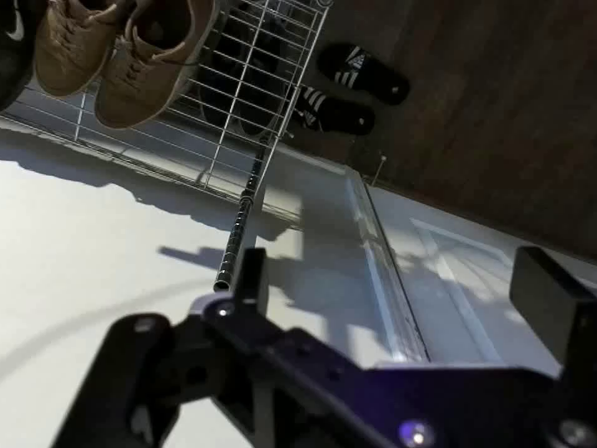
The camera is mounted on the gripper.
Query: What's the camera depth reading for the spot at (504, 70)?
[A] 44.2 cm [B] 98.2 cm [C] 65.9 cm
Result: [B] 98.2 cm
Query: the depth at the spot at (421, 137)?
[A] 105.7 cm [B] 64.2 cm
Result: [A] 105.7 cm
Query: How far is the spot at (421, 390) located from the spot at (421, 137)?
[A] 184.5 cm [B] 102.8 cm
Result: [B] 102.8 cm
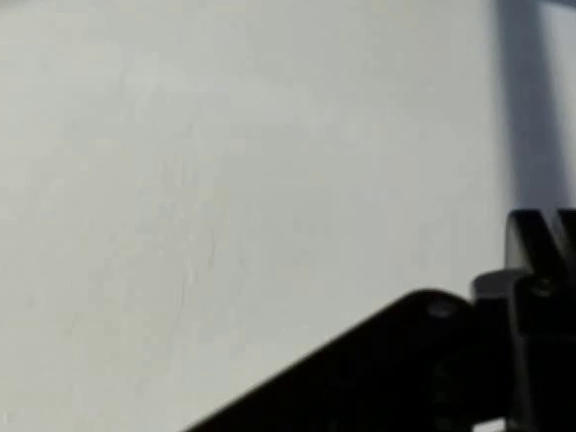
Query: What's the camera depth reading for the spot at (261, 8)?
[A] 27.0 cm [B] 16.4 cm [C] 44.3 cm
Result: [C] 44.3 cm
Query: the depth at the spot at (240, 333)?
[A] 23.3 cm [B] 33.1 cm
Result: [B] 33.1 cm
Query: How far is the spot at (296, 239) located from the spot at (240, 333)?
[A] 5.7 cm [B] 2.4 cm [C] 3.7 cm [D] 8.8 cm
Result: [A] 5.7 cm
